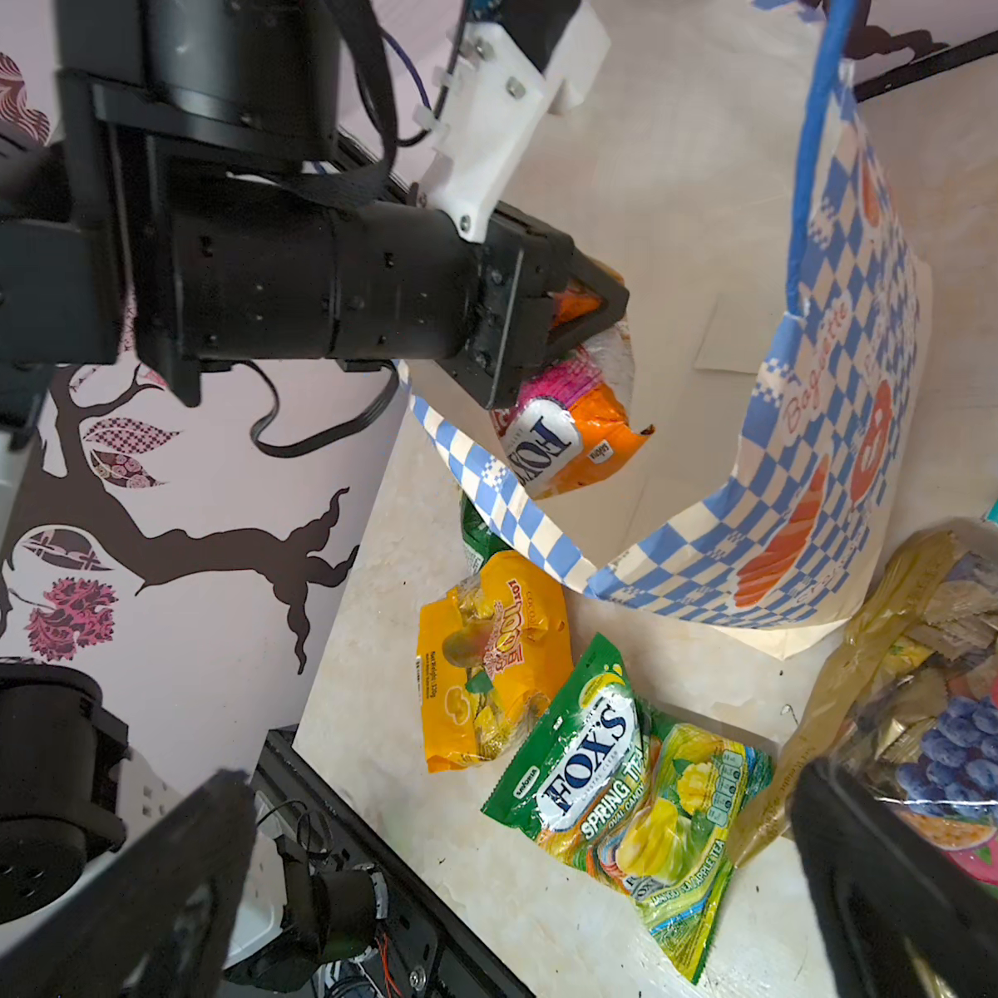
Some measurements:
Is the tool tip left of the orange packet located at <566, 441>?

yes

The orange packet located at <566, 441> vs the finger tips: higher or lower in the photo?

The orange packet located at <566, 441> is higher in the photo.

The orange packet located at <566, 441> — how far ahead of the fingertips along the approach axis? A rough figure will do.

In the gripper's forward direction, the gap from the tips to the orange packet located at <566, 441> measures 19 cm.

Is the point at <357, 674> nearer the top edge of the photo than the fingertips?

Yes.

